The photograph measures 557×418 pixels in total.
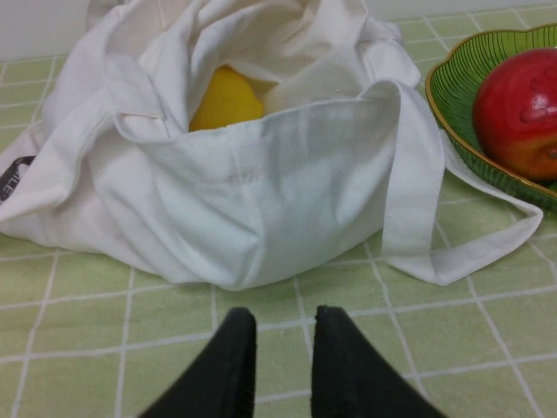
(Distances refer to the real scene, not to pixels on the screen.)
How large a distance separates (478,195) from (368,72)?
0.117 m

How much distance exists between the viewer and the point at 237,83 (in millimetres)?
350

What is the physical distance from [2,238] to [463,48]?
14.87 inches

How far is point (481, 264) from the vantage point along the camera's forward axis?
0.326 meters

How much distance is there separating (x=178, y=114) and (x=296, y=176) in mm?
68

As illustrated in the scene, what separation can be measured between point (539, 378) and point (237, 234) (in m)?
0.172

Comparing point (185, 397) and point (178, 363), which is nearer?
point (185, 397)

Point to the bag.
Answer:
[272,191]

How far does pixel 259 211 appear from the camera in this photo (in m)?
0.273

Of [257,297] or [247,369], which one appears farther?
[257,297]

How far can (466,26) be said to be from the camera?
561 mm

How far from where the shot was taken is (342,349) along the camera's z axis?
0.094 m

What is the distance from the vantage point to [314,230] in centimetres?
28.5

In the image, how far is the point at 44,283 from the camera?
0.317 meters

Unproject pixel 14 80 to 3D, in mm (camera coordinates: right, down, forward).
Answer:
(-258, -125, 514)

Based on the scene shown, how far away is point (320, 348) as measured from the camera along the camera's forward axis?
0.101 meters

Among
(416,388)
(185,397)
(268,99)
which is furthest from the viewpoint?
(268,99)

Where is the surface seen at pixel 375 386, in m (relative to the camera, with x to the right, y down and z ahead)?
(0.015, 0.028, 0.082)
